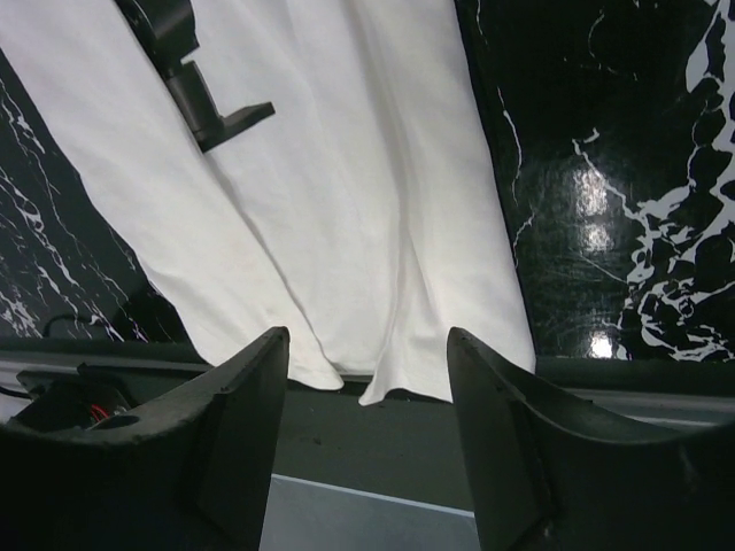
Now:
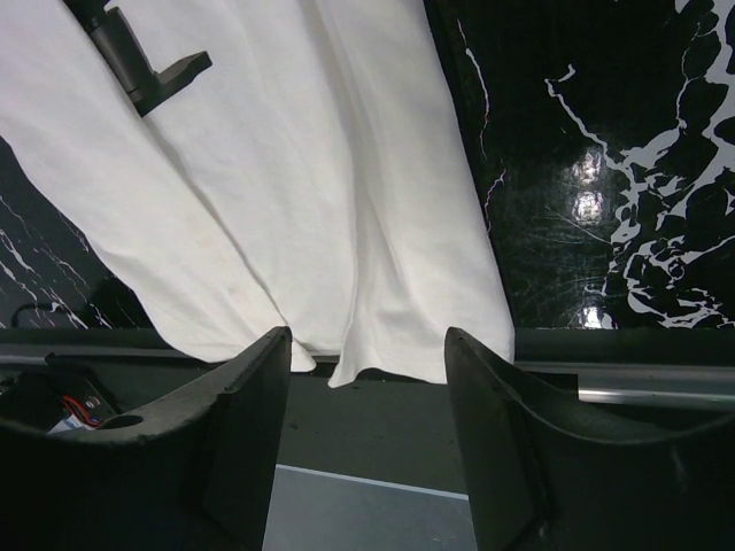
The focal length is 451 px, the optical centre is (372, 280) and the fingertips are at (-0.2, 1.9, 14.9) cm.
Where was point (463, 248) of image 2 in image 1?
[492, 281]
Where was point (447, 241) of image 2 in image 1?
[478, 275]
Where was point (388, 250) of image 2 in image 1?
[423, 281]
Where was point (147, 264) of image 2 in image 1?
[191, 284]
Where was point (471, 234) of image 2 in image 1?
[500, 269]
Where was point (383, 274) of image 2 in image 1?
[417, 303]
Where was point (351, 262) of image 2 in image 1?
[388, 290]
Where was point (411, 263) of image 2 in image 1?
[444, 293]
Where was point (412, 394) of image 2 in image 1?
[436, 414]
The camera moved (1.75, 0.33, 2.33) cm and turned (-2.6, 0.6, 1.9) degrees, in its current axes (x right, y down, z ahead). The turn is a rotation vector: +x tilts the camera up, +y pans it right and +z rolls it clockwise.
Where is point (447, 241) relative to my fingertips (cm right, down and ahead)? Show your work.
Match in image 1: (478, 275)
Lens distortion: small
Corrected for the turn = (478, 275) rotated by (2.6, -0.6, -1.9) degrees = (473, 251)
Shift in x = 473 - 447 = 26 px
Pixels from centre = 473 - 372 = 101 px
Depth = (focal length * move right - pixels from centre * move ahead) / shift = (451 * 1.75 - 101 * 2.33) / 26 = (789.25 - 235.33) / 26 = 553.92 / 26 = 21.3 cm
Right of the camera = (x - centre x) * depth / focal length = (447 - 372) * 21.3 / 451 = 3.5 cm
Down from the camera = (y - centre y) * depth / focal length = (241 - 280) * 21.3 / 451 = -1.8 cm
From the fingertips = (right, down, depth) - fingertips = (3.5, -1.8, 21.3) - (-0.2, 1.9, 14.9) = (3.7, -3.7, 6.4) cm
Would closing now pinch that exact spot? no
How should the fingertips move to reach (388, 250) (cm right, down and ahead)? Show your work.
Match in image 1: (423, 281)
Lens distortion: small
Corrected for the turn = (423, 281) rotated by (2.6, -0.6, -1.9) degrees = (418, 259)
Shift in x = 418 - 388 = 30 px
Pixels from centre = 418 - 372 = 46 px
Depth = (focal length * move right - pixels from centre * move ahead) / shift = (451 * 1.75 - 46 * 2.33) / 30 = (789.25 - 107.18) / 30 = 682.07 / 30 = 22.7 cm
Right of the camera = (x - centre x) * depth / focal length = (388 - 372) * 22.7 / 451 = 0.8 cm
Down from the camera = (y - centre y) * depth / focal length = (250 - 280) * 22.7 / 451 = -1.5 cm
From the fingertips = (right, down, depth) - fingertips = (0.8, -1.5, 22.7) - (-0.2, 1.9, 14.9) = (1.0, -3.4, 7.8) cm
Would closing now pinch that exact spot? no
